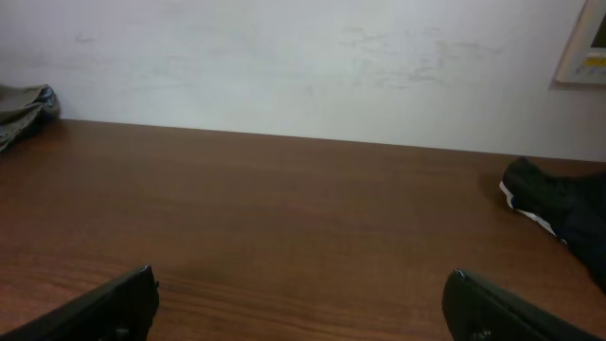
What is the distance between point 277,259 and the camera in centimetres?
33.8

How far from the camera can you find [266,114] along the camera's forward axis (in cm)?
63.3

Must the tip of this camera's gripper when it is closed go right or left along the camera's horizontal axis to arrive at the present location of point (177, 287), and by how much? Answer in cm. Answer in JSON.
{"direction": "left", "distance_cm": 12.1}

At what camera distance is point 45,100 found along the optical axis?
2.128 ft

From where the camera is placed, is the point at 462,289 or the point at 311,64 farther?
the point at 311,64

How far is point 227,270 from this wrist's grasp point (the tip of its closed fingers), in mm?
250

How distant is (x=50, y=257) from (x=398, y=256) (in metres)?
0.385

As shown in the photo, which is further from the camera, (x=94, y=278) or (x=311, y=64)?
(x=311, y=64)

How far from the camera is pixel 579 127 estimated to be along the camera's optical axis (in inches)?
22.05

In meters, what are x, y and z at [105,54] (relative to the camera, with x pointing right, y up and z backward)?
(-0.397, 0.234, -0.621)

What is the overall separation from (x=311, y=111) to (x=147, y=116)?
0.366m

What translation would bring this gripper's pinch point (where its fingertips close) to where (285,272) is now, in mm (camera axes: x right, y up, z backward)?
(-15, -73, -227)

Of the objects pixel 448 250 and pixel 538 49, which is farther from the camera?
pixel 538 49

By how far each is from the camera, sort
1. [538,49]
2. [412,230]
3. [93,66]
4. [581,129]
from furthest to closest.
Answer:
[93,66] > [581,129] > [538,49] > [412,230]

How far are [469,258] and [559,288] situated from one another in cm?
8.4

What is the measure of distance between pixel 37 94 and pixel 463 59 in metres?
0.843

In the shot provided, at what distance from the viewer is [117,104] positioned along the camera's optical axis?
0.671 metres

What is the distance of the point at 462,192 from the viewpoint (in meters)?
0.468

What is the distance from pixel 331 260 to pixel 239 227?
0.123 meters

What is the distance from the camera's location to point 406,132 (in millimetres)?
610

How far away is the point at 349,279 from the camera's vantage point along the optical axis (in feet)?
1.032

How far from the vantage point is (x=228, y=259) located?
0.337 m

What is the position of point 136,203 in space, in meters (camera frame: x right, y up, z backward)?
(-0.228, -0.047, -0.427)

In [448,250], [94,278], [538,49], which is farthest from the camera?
[538,49]

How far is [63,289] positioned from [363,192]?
14.67 inches

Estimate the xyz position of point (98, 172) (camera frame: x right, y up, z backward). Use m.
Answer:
(-0.328, -0.006, -0.495)

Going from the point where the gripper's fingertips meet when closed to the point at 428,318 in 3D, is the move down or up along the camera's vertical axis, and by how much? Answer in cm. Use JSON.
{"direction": "down", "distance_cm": 10.1}
